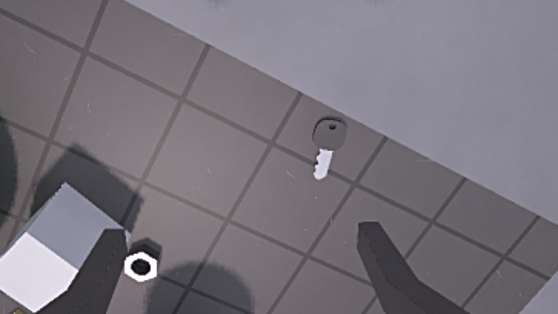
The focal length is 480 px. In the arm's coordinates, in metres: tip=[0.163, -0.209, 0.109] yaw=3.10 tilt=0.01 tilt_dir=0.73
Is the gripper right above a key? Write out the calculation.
Key: at (328, 143)
Spot straight below the gripper: (241, 112)
Gap right in the picture ~ 0.050 m
Gap up in the picture ~ -0.019 m
Picture right, in the arm's axes = (cos(yaw), sin(yaw)) = (cos(3.10), sin(3.10)) = (-0.999, 0.042)
Picture up, in the arm's axes = (-sin(yaw), cos(yaw)) = (-0.042, -0.999)
Move = gap right * picture right + gap up * picture up = 0.050 * (-0.999, 0.042) + (-0.019) * (-0.042, -0.999) = (-0.049, 0.021) m
New position = tip + move = (0.163, -0.209) + (-0.049, 0.021) = (0.114, -0.188) m
Length of the move = sqrt((-0.049)**2 + 0.021**2) = 0.053 m
Lined up (within 0.02 m)? 0.053 >= 0.02, so no
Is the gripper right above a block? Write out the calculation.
Block: at (49, 250)
Spot straight below the gripper: (241, 112)
Gap right in the picture ~ -0.096 m
Gap up in the picture ~ -0.052 m
Picture right, in the arm's axes = (cos(yaw), sin(yaw)) = (cos(3.10), sin(3.10)) = (-0.999, 0.042)
Picture up, in the arm's axes = (-sin(yaw), cos(yaw)) = (-0.042, -0.999)
Move = gap right * picture right + gap up * picture up = -0.096 * (-0.999, 0.042) + (-0.052) * (-0.042, -0.999) = (0.098, 0.048) m
New position = tip + move = (0.163, -0.209) + (0.098, 0.048) = (0.261, -0.161) m
Length of the move = sqrt(0.098**2 + 0.048**2) = 0.109 m
Lined up (within 0.02 m)? 0.109 >= 0.02, so no
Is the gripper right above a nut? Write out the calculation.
Nut: at (139, 270)
Spot straight below the gripper: (241, 112)
Gap right in the picture ~ -0.067 m
Gap up in the picture ~ -0.102 m
Picture right, in the arm's axes = (cos(yaw), sin(yaw)) = (cos(3.10), sin(3.10)) = (-0.999, 0.042)
Picture up, in the arm's axes = (-sin(yaw), cos(yaw)) = (-0.042, -0.999)
Move = gap right * picture right + gap up * picture up = -0.067 * (-0.999, 0.042) + (-0.102) * (-0.042, -0.999) = (0.071, 0.099) m
New position = tip + move = (0.163, -0.209) + (0.071, 0.099) = (0.234, -0.110) m
Length of the move = sqrt(0.071**2 + 0.099**2) = 0.122 m
Lined up (within 0.02 m)? 0.122 >= 0.02, so no
